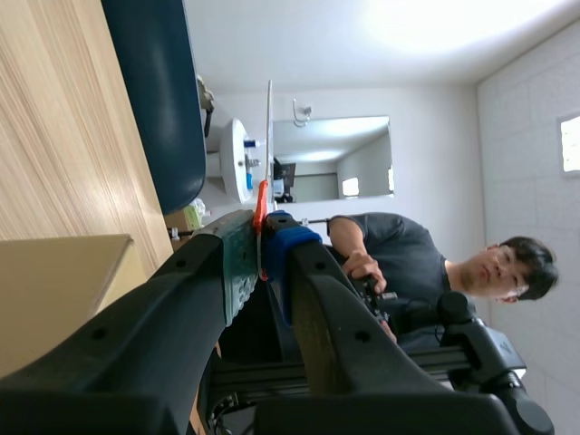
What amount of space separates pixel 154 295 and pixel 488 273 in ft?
3.649

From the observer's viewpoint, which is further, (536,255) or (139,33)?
(536,255)

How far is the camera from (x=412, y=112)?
2.671m

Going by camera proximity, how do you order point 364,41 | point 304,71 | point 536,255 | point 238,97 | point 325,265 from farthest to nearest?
point 238,97, point 304,71, point 364,41, point 536,255, point 325,265

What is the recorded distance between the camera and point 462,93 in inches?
105.20

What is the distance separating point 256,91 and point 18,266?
263.1 cm

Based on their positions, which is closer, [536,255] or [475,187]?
[536,255]

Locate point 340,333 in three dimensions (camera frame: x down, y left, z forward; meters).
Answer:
(0.022, -0.008, 0.065)

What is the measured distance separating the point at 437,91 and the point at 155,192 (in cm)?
263.6

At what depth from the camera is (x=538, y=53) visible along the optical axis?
208.7 cm

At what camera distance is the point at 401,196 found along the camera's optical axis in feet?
8.879

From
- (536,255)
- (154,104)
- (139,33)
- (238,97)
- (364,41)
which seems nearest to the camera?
(139,33)

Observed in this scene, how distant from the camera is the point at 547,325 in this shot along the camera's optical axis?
2185 mm

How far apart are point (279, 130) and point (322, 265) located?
8.971 feet

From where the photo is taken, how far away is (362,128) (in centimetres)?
275.8

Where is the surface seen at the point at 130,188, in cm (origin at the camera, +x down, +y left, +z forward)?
(-3.4, 21.5, 45.8)

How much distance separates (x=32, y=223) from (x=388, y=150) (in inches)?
104.49

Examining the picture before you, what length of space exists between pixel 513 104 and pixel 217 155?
2.001m

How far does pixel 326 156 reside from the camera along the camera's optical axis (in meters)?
3.053

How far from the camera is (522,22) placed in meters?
1.842

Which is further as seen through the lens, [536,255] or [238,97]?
[238,97]

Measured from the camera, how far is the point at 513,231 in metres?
2.420

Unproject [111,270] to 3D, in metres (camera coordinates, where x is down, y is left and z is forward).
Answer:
(0.027, 0.092, 0.175)
